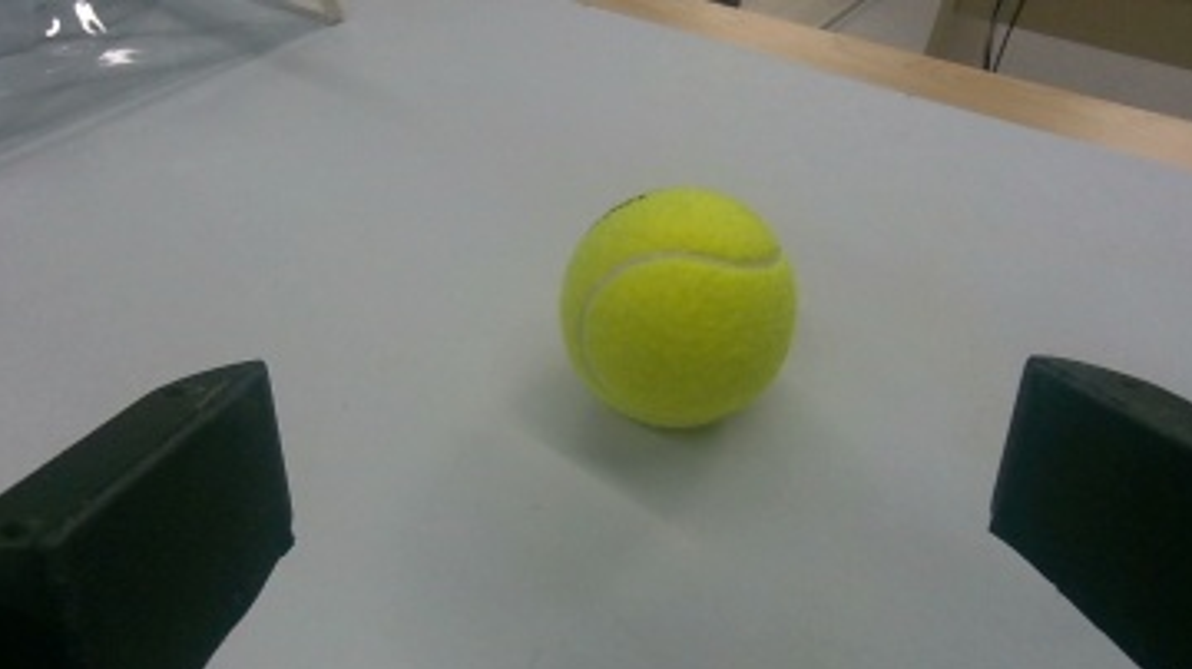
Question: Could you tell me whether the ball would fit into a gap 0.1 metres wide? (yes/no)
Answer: Yes.

